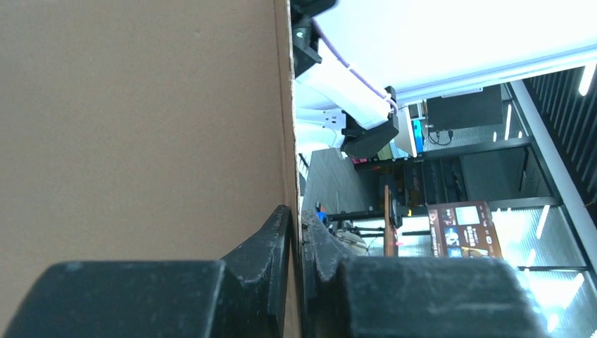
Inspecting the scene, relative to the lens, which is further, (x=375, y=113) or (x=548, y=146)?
(x=548, y=146)

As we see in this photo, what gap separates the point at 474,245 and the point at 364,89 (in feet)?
12.173

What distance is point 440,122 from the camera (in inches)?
38.65

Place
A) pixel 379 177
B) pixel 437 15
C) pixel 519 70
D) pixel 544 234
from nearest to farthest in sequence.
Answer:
pixel 437 15
pixel 519 70
pixel 544 234
pixel 379 177

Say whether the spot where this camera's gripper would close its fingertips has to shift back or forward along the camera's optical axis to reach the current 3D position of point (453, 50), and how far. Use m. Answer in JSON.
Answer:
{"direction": "forward", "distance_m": 0.600}

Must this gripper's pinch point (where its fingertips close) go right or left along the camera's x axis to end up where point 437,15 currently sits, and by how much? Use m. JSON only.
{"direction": "right", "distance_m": 0.321}

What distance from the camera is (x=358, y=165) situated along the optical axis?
16.857ft

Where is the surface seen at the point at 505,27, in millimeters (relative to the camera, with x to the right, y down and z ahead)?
(474, -328, 686)

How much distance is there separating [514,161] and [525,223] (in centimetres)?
103.2

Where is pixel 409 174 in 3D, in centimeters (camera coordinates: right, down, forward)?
(208.3, 6.3, 570.0)

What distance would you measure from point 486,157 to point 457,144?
0.456 metres

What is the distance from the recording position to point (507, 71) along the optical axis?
75.1 centimetres

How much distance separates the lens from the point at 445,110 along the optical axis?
96.0cm

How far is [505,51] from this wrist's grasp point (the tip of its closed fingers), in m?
0.828

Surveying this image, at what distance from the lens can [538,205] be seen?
12.130 ft

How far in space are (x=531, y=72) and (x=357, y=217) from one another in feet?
10.999

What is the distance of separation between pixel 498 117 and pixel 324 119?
2.085 feet

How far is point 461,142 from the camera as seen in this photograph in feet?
15.346

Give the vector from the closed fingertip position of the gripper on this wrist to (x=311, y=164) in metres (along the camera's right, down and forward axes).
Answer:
(0.156, -0.094, 3.414)

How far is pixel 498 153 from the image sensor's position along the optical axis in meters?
4.508

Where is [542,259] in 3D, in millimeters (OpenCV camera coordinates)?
(2788, 1011, 3435)

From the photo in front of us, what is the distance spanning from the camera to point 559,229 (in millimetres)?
3509

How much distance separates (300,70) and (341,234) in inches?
142.49

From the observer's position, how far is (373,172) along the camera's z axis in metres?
6.171

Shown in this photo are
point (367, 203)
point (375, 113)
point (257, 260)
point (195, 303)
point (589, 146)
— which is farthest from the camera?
point (367, 203)

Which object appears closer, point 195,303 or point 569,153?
point 195,303
